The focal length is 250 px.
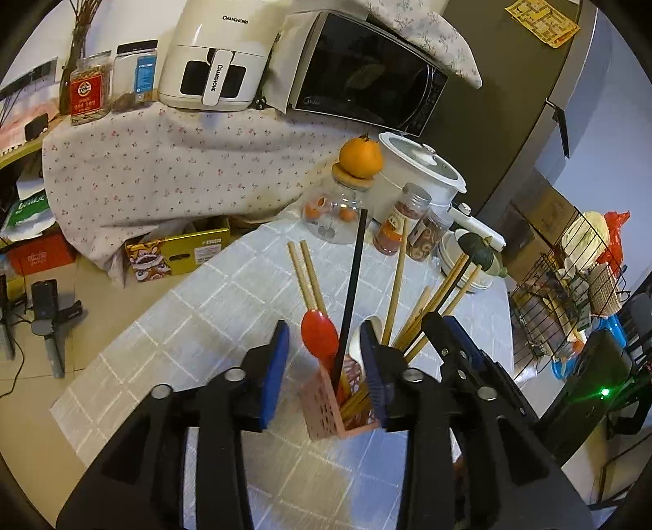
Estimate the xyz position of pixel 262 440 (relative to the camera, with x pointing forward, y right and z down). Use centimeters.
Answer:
(22.2, -7.0, 19.2)

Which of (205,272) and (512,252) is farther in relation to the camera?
(512,252)

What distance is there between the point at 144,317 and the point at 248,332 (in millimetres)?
146

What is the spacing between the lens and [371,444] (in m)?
0.25

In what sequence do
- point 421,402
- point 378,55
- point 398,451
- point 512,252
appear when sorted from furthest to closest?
point 512,252 → point 378,55 → point 398,451 → point 421,402

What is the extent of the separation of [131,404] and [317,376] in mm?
221

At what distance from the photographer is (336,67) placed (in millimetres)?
410

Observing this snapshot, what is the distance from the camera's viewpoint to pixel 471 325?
0.45 meters

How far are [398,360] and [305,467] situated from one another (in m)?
0.23

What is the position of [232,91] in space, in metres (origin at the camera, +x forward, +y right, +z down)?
(0.402, -0.195, -0.366)

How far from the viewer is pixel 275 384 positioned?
8.6 cm

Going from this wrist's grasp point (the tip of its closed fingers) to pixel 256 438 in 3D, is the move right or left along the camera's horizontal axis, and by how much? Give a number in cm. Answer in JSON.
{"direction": "left", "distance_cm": 7.6}

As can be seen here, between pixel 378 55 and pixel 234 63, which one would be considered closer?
pixel 234 63

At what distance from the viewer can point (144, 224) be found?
47.5 cm

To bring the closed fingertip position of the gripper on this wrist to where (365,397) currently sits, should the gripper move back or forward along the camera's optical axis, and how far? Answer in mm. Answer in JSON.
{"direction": "forward", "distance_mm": 85}

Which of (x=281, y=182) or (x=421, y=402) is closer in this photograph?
(x=421, y=402)

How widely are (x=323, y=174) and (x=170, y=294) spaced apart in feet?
1.68

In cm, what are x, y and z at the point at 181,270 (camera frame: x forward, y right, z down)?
(58.8, -38.4, 1.1)

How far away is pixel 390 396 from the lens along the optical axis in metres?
0.08

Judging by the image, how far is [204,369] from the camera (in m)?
0.25

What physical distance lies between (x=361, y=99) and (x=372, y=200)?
0.847ft

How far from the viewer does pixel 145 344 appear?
0.790ft

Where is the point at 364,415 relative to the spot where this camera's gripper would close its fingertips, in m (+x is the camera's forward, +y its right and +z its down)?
(0.083, 0.038, 0.111)

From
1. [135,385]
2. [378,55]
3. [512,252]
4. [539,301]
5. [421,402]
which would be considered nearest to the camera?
[421,402]

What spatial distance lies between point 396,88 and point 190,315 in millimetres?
671

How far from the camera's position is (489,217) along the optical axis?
2.350ft

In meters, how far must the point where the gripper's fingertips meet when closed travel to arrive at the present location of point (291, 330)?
0.21
